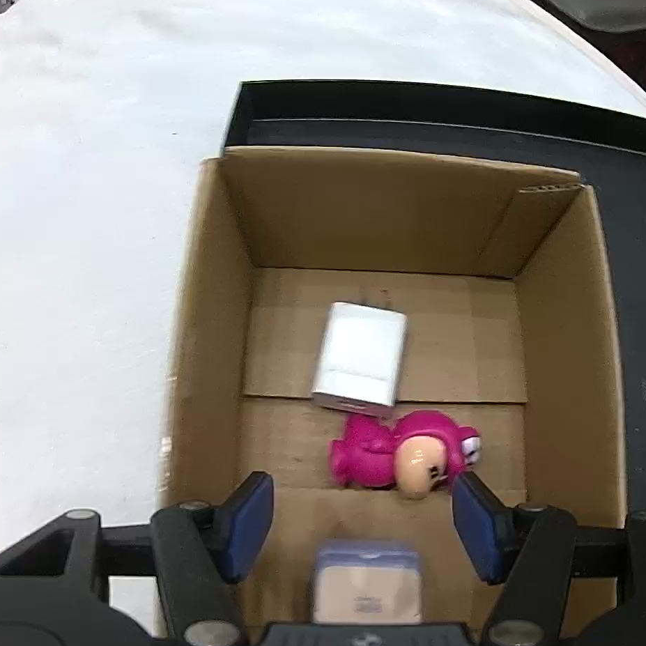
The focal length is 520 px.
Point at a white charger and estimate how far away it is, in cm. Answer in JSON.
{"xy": [364, 339], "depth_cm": 23.5}
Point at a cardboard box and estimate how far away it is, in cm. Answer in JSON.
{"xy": [492, 254], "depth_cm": 24.9}
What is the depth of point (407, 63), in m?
0.334
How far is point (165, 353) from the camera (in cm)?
26.6
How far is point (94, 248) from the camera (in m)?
0.285
